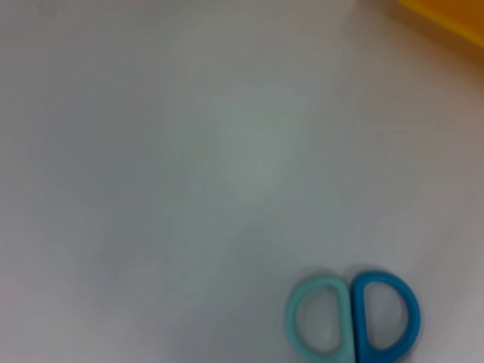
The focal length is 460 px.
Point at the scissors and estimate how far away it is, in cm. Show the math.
Pixel: (355, 348)
Opposite edges: (284, 316), (420, 316)
Apparent size = 420 - 284 = 136 px
Real size ≈ 5.3 cm
Distance = focal length · real size / apparent size = 460 · 5.3 / 136 = 17.9 cm
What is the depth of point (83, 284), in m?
0.188
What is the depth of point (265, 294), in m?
0.186
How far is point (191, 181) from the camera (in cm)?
19.2
